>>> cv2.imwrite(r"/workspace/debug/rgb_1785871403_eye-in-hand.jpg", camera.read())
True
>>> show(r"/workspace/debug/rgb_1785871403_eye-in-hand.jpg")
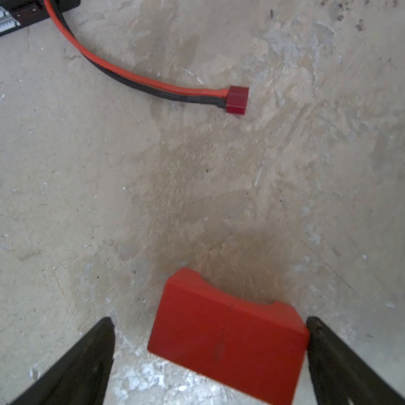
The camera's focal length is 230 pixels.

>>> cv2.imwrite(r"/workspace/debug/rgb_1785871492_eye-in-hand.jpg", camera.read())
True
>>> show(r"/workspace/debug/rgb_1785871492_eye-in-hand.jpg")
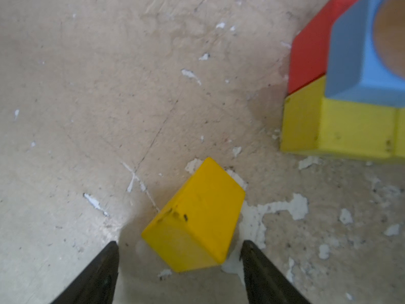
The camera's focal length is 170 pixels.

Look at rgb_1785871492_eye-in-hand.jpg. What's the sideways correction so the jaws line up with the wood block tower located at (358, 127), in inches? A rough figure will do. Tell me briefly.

My estimate is 3 inches right.

